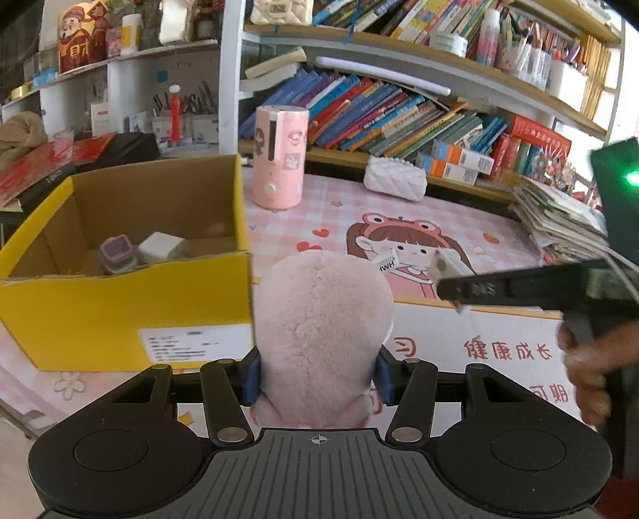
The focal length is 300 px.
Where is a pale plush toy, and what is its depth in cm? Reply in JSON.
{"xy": [322, 307], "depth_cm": 12.5}
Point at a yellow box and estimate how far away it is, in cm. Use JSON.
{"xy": [74, 317], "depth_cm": 15.9}
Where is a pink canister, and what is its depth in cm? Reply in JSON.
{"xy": [280, 127], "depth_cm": 38.3}
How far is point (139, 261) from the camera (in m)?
0.318
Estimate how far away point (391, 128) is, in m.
0.621
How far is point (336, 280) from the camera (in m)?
0.132
